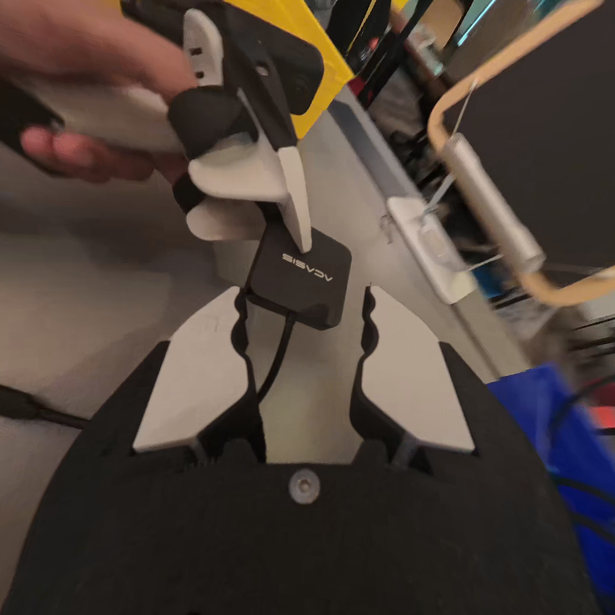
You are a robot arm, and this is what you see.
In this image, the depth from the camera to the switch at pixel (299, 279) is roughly 6 in.
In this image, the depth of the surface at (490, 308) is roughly 22 in.
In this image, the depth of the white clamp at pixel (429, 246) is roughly 19 in.
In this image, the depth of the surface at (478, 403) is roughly 3 in.
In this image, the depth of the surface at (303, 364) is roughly 9 in.
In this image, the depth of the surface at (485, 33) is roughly 156 in.
